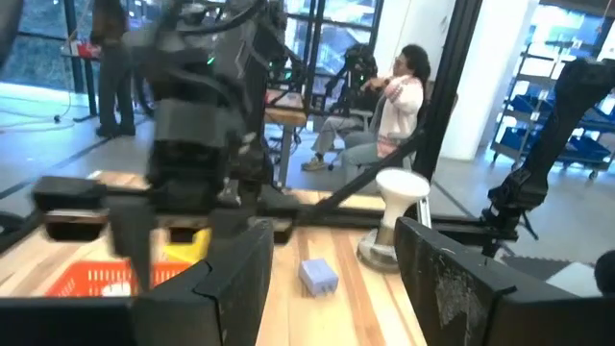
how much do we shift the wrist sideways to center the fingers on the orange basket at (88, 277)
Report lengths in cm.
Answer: left: 30.7 centimeters
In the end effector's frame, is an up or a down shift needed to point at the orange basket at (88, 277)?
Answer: down
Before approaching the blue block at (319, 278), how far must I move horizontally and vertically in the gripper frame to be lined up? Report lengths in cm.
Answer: right: 0.4 centimeters; down: 26.2 centimeters
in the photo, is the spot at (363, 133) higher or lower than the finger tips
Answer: higher
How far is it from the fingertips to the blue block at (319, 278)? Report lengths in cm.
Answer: 40.5 centimeters
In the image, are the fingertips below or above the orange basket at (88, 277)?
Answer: above
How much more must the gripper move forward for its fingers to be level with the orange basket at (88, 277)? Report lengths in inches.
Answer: 9.6 inches
